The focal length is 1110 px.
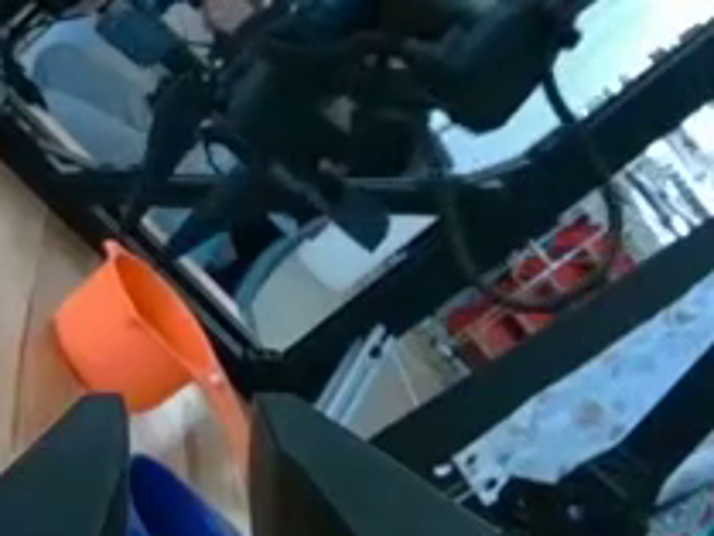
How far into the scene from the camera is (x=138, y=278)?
64.2 centimetres

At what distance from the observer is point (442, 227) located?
83.6cm

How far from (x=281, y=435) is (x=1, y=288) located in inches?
20.46

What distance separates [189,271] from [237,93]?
0.34 metres

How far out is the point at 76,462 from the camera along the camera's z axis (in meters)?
0.09

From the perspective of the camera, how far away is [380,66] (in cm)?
54.0

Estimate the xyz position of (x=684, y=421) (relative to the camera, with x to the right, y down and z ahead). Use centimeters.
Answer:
(23.3, 11.3, 88.9)

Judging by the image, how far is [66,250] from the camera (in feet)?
2.35

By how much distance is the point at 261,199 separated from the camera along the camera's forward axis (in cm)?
58.1

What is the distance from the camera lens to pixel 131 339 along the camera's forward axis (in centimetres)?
59.3

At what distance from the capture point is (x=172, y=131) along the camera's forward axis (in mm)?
557

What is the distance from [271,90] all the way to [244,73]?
16mm

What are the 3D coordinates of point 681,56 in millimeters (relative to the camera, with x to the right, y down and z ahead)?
(215, -146, 826)

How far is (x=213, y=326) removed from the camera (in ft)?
2.78

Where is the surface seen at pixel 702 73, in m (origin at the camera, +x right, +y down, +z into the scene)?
(0.228, -0.134, 0.827)

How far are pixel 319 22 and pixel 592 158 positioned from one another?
1.115 ft
